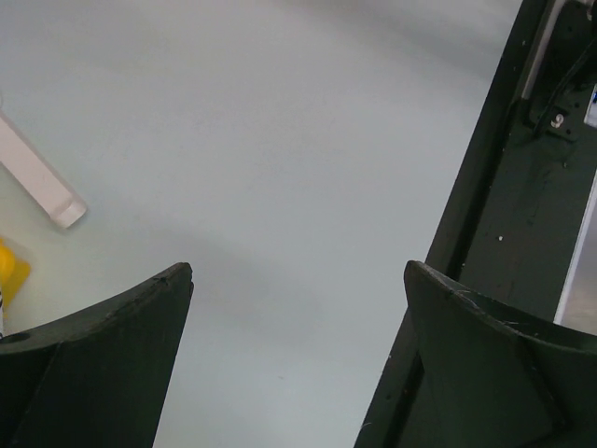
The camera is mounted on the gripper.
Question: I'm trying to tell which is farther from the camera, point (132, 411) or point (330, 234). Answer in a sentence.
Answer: It would be point (330, 234).

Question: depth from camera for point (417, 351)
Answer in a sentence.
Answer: The camera is 15.6 inches from point (417, 351).

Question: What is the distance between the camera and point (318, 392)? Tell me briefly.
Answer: Depth: 14.7 inches.

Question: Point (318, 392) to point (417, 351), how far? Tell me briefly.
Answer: Just about 4.6 inches.

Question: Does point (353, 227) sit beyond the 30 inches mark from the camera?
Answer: no

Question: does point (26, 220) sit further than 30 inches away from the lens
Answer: no

